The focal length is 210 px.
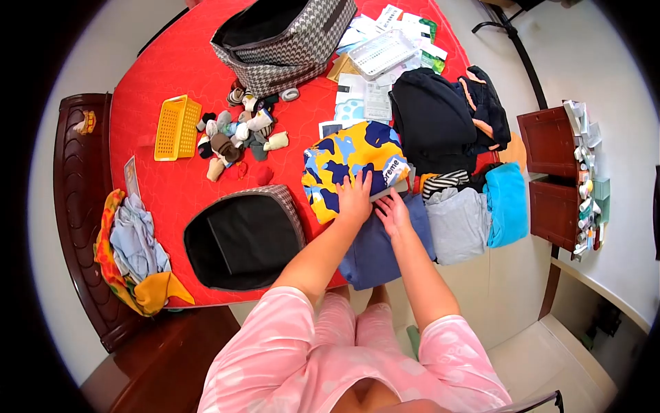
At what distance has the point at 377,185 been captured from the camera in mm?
563

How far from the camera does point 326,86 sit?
65.8cm

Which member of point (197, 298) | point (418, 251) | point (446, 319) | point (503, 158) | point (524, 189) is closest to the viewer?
point (446, 319)

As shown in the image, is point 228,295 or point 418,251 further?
point 228,295

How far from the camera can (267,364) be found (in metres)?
0.19

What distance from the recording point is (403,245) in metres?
0.46

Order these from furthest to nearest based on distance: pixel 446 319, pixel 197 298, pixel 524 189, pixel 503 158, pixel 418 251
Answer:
pixel 197 298
pixel 503 158
pixel 524 189
pixel 418 251
pixel 446 319

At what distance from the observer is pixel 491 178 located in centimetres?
61.3

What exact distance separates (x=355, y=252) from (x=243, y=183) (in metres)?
0.49

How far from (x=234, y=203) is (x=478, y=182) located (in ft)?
3.04

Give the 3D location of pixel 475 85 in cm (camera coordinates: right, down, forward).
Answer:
(41.4, -41.7, 50.4)

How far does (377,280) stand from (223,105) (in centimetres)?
88.0

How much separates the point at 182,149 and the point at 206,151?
0.11 m

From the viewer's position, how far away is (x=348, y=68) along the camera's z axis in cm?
62.8

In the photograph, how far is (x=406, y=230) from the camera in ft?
1.56

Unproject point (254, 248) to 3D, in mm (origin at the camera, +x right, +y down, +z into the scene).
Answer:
(-373, 136, 765)

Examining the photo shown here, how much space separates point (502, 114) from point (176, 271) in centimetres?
163.1

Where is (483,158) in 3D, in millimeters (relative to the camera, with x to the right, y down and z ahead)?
(530, -214, 689)

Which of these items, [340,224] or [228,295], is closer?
[340,224]

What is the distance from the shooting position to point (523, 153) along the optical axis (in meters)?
0.81

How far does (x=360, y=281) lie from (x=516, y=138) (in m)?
1.06

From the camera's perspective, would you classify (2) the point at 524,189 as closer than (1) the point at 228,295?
Yes

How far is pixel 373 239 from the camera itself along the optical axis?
60.2cm
